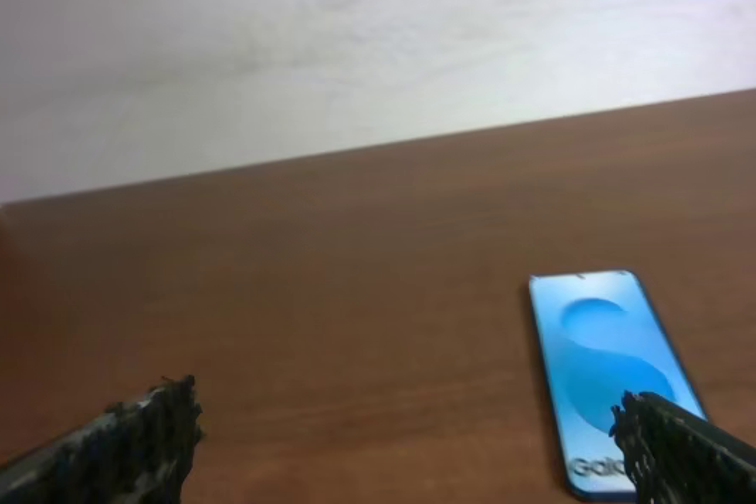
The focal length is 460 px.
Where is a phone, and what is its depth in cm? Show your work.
Pixel: (609, 357)
Endpoints: (550, 394), (681, 368)
Apparent span = sqrt((681 - 550)^2 + (394 - 368)^2) = 134 px
Physical span: about 7.7 cm
Distance from the camera = focal length * physical span / apparent span = 460 * 7.7 / 134 = 26.4 cm
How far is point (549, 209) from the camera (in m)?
0.42
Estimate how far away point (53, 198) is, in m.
0.61
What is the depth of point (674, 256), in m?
0.34
